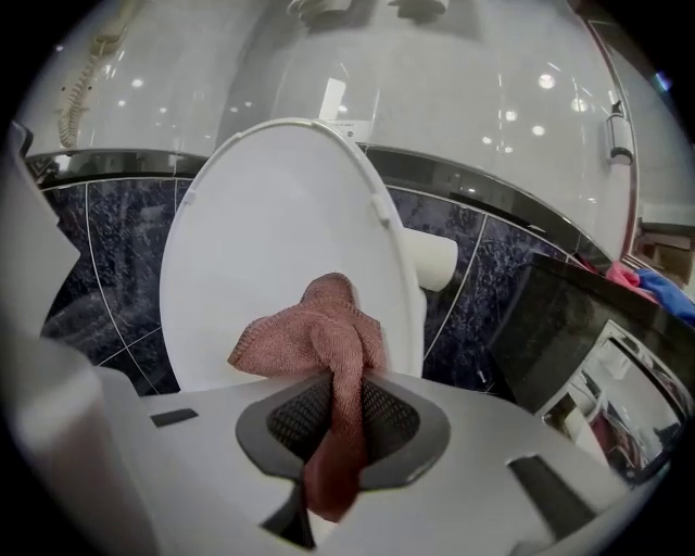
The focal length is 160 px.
* **depth reading for the lid at 265,239 (cm):** 12
* **depth reading for the spot at pixel 336,364 (cm):** 9
* **depth reading for the spot at pixel 454,194 (cm):** 22
* **depth reading for the cloth at 312,333 (cm):** 10
* **depth reading for the spot at pixel 349,369 (cm):** 9
